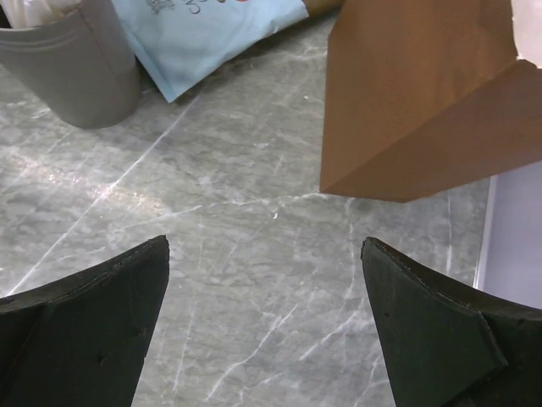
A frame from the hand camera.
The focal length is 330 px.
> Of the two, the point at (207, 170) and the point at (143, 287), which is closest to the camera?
the point at (143, 287)
